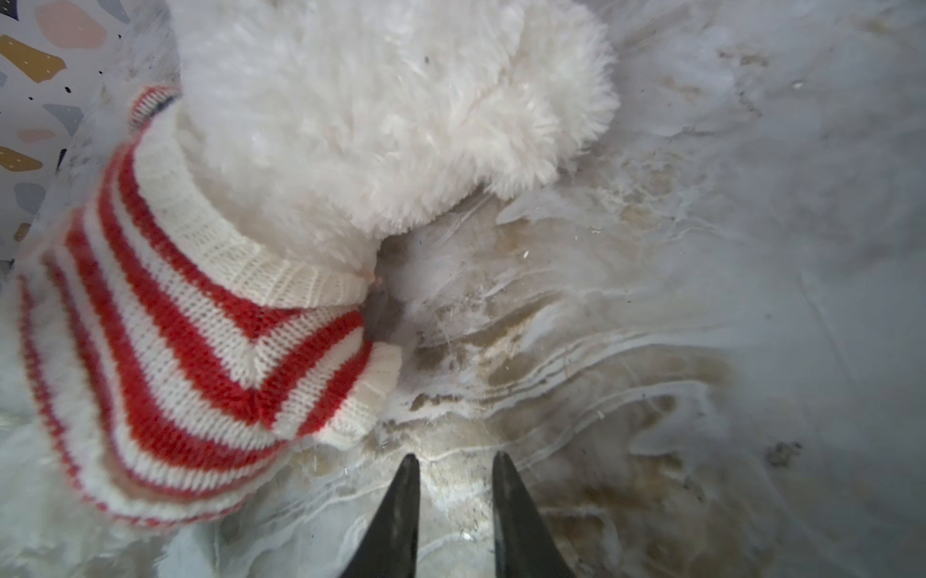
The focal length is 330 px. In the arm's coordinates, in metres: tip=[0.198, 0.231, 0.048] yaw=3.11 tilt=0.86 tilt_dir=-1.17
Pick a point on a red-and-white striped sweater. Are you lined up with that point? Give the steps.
Red-and-white striped sweater: pixel (197, 354)
Where the gripper would land if lowered vertically: (491, 451)
Gap right in the image ≈ -0.060 m
Gap up in the image ≈ 0.031 m
Image right, in the arm's axes = (cos(yaw), sin(yaw)) = (cos(3.11), sin(3.11)) = (-1.000, 0.032)
Image up, in the arm's axes = (-sin(yaw), cos(yaw)) = (-0.032, -1.000)
Move = gap right × image right + gap up × image up = -0.060 × (-1.000, 0.032) + 0.031 × (-0.032, -1.000) = (0.059, -0.033) m
Goal = tip + move = (0.198, 0.231) + (0.059, -0.033) = (0.257, 0.198) m
Distance to move = √(0.059² + (-0.033)²) = 0.068 m
Lined up (within 0.02 m)? 0.068 ≥ 0.02, so no
